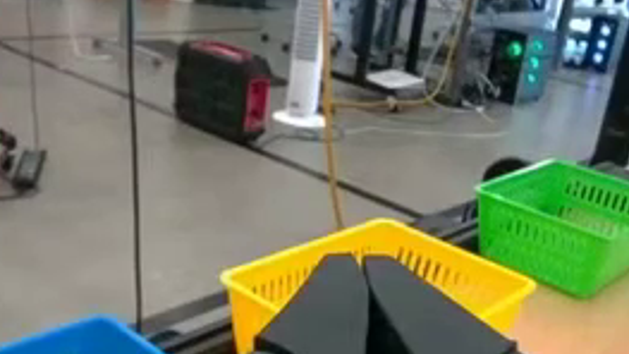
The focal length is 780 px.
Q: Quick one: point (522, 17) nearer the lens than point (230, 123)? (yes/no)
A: No.
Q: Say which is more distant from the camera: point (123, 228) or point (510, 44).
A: Point (510, 44).
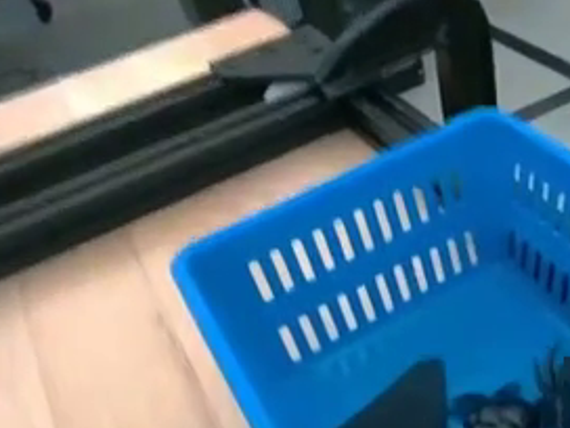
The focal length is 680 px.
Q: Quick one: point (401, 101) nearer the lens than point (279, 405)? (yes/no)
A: No.
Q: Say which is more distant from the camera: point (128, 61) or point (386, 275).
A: Point (128, 61).
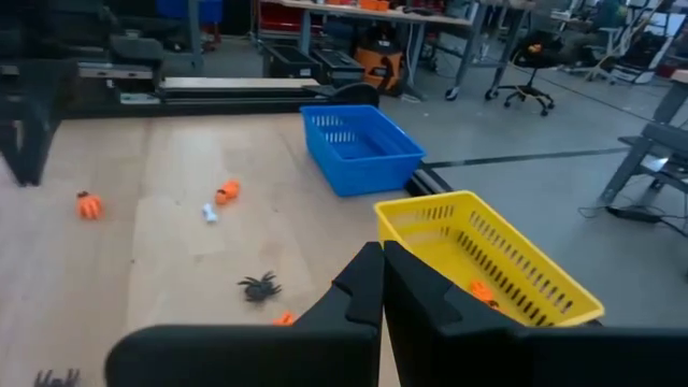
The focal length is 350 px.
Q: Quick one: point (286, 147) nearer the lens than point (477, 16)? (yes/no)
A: Yes.
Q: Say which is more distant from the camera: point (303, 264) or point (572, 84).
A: Point (572, 84).
